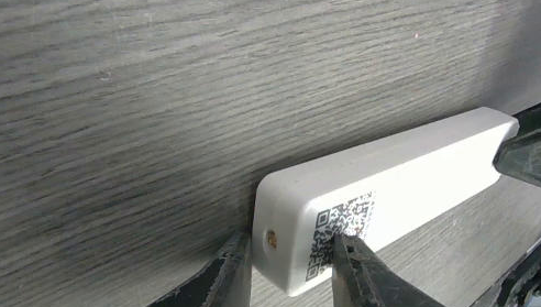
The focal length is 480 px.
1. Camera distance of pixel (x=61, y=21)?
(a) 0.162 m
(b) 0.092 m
(b) 0.092 m
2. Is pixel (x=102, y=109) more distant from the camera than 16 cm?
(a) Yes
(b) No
(b) No
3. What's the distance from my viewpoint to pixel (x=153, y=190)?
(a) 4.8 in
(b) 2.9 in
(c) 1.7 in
(a) 4.8 in
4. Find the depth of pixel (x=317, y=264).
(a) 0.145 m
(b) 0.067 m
(a) 0.145 m
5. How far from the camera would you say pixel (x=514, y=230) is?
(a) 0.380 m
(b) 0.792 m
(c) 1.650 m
(a) 0.380 m
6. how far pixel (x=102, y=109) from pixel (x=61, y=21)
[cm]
1.9 cm.
